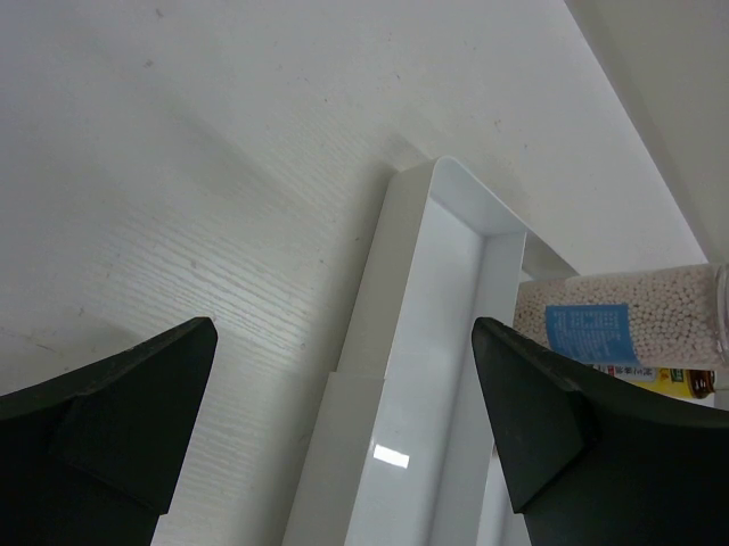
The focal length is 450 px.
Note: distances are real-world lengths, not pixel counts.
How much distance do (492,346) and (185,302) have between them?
12.7 cm

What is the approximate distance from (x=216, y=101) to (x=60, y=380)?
152 millimetres

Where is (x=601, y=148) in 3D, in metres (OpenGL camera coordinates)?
(0.272, 0.145, -0.486)

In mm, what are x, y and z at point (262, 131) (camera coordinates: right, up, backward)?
(-46, 73, -218)

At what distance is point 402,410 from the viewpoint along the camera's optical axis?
261mm

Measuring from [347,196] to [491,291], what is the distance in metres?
0.126

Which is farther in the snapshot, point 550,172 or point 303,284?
point 550,172

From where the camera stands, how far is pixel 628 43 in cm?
50.0

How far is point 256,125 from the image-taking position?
0.216 meters

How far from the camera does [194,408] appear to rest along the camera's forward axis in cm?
13.6

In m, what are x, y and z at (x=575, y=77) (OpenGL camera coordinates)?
(0.229, 0.210, -0.457)

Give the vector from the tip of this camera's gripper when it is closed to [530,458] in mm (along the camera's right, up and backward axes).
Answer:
(44, -24, 49)

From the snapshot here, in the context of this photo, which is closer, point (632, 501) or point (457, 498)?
point (632, 501)

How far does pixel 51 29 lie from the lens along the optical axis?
0.539ft

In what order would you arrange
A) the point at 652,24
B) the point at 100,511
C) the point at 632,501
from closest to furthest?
1. the point at 632,501
2. the point at 100,511
3. the point at 652,24

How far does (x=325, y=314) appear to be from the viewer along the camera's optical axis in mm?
234

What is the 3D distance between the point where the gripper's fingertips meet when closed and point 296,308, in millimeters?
78

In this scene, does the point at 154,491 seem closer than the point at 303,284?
Yes

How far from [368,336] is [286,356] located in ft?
0.137

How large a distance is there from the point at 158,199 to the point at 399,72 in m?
0.179

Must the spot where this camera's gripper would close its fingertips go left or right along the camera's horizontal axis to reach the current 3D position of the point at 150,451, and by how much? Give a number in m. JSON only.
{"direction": "left", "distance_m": 0.046}

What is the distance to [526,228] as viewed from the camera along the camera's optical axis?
0.992 feet

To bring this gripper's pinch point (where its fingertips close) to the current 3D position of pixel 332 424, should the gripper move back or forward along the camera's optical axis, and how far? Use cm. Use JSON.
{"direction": "forward", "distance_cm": 6.3}

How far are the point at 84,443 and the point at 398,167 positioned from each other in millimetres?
232

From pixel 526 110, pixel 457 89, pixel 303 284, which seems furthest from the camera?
pixel 526 110

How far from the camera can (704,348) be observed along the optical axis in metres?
0.229

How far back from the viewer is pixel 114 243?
0.172 meters
